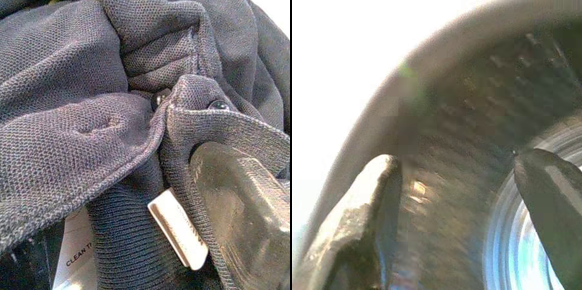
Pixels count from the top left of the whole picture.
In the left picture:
the white tag at column 177, row 227 grip opening - 0.4 inches
the white tag at column 177, row 227 estimated length - 1.0 inches
distance from camera to the white tag at column 177, row 227 - 3.5 inches
